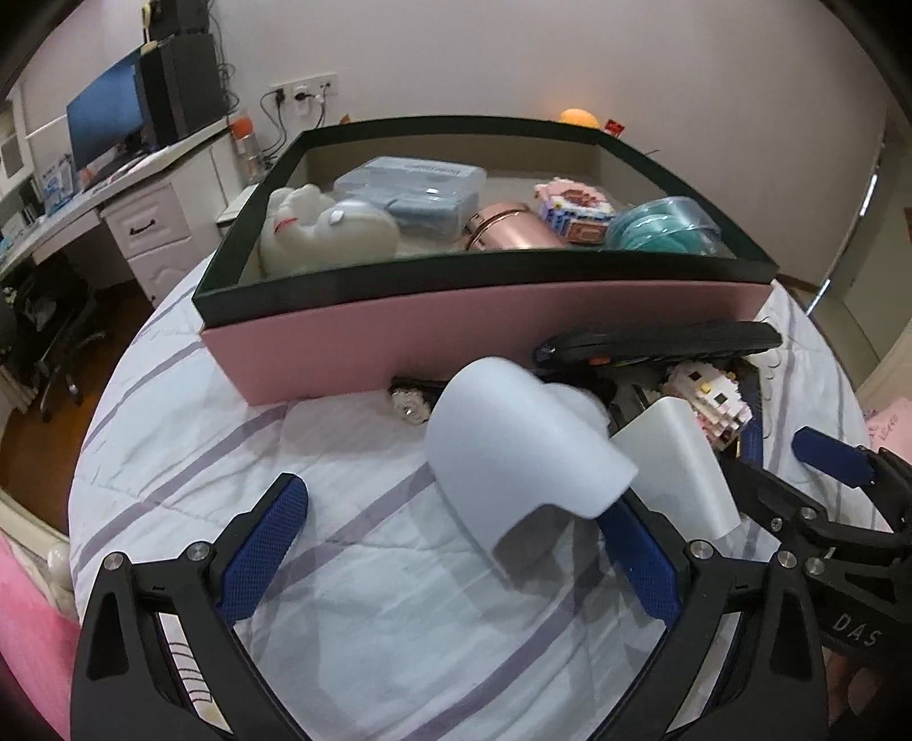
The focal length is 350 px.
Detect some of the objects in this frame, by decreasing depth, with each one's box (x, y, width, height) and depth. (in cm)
clear plastic box: [335, 156, 152, 86], 18.4 cm
teal round container: [605, 197, 117, 59], 15.4 cm
rose gold cylinder: [466, 203, 102, 48], 14.3 cm
white animal figurine: [260, 185, 140, 93], 14.1 cm
pink and green box: [194, 116, 583, 289], 11.2 cm
white animal figurine: [662, 362, 90, 88], 10.8 cm
white curved plastic object: [612, 397, 128, 144], 8.5 cm
white curved plastic object: [425, 358, 212, 195], 8.4 cm

